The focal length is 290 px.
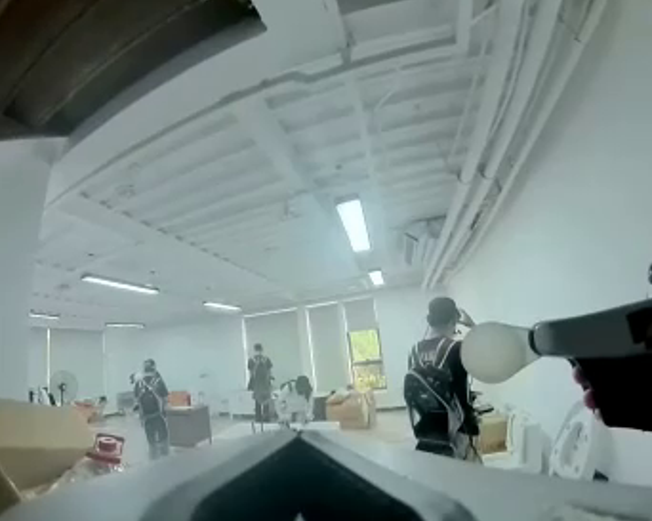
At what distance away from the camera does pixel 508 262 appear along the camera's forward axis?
7.946ft

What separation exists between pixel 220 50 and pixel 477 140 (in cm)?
134.8

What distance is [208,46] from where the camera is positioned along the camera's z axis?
977mm

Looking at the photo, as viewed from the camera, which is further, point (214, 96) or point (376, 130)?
point (376, 130)

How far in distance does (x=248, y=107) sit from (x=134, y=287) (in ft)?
10.356

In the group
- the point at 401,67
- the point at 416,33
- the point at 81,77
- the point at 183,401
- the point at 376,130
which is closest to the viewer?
the point at 81,77

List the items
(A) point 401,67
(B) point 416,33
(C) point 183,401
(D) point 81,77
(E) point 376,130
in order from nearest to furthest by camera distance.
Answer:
1. (D) point 81,77
2. (B) point 416,33
3. (A) point 401,67
4. (E) point 376,130
5. (C) point 183,401

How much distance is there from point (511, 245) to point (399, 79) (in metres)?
1.684

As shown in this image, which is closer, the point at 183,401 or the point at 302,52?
the point at 302,52

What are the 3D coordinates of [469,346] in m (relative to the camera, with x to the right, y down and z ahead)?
(0.108, 0.062, 0.200)

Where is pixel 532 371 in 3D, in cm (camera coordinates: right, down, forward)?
(182.8, 91.9, 216.3)

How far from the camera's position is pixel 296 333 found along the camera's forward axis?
4.782 meters

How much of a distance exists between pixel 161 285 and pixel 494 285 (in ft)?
14.379

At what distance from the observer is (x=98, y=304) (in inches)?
147.69

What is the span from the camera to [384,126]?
5.955 ft

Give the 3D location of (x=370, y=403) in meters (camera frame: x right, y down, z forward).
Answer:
(0.811, 2.442, 4.608)

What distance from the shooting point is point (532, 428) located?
177.0cm

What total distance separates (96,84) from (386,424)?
5370mm

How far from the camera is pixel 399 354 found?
14.875 feet

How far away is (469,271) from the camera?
3.675 metres

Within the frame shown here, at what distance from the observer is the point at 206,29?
0.951 meters

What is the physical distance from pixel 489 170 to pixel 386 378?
12.037 feet
